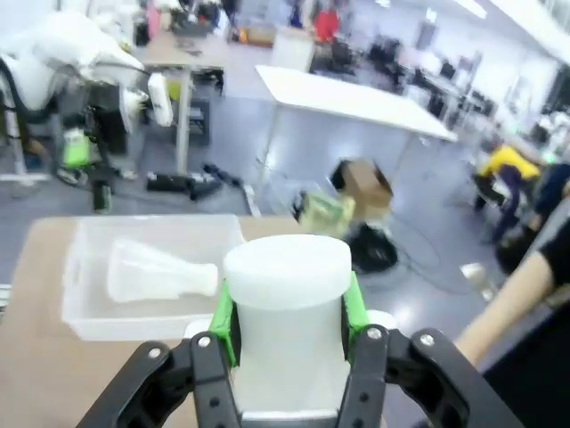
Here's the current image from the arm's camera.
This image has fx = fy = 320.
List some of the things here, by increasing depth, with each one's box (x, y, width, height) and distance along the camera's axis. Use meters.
white plastic flask: [107, 238, 111, 65]; 0.437 m
clear plastic bin: [61, 215, 183, 127]; 0.448 m
white table: [244, 65, 213, 152]; 1.525 m
white table: [142, 32, 86, 143]; 1.726 m
brown cardboard box: [342, 159, 52, 61]; 1.889 m
brown cardboard box: [247, 27, 29, 20]; 5.070 m

